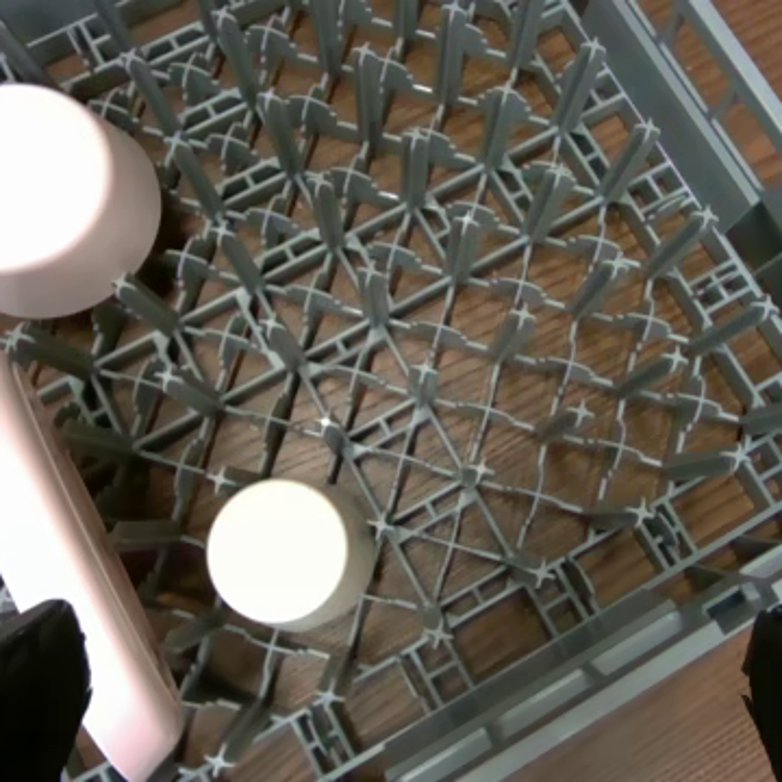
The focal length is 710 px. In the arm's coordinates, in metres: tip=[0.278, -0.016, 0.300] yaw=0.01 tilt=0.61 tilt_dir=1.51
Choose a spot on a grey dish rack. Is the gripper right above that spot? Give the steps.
Grey dish rack: pixel (526, 387)
Going straight down, the gripper lands at: (394, 547)
Error right in the picture ≈ 0.076 m
Error up in the picture ≈ 0.090 m
Picture right, in the arm's axes = (cos(yaw), sin(yaw)) = (cos(0.01), sin(0.01)) = (1.000, 0.010)
Picture up, in the arm's axes = (-sin(yaw), cos(yaw)) = (-0.010, 1.000)
Move = error right × picture right + error up × picture up = 0.076 × (1.000, 0.010) + 0.090 × (-0.010, 1.000) = (0.075, 0.091) m
Goal = tip + move = (0.278, -0.016) + (0.075, 0.091) = (0.353, 0.075) m
Length of the move = √(0.075² + 0.091²) = 0.118 m
Lined up (within 0.02 m)? 0.118 ≥ 0.02, so no
